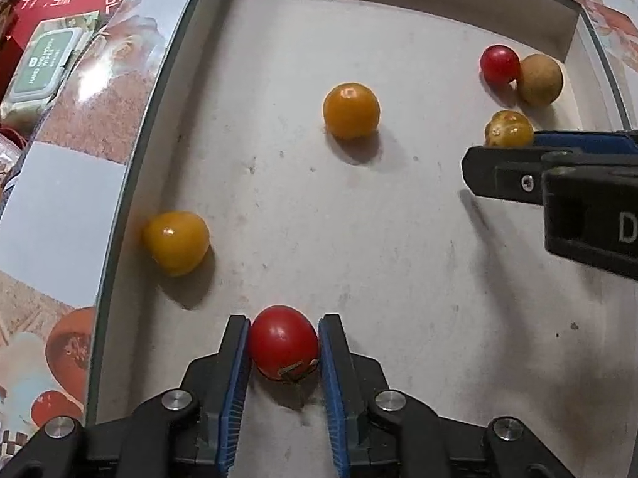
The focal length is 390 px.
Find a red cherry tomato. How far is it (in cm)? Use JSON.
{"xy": [283, 346], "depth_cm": 10.7}
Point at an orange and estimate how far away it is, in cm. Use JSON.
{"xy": [350, 105], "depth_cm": 13.5}
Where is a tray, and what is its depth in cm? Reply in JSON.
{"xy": [444, 284], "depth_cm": 13.6}
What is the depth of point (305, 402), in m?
0.12
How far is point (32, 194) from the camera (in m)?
0.15
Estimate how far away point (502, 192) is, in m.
0.11
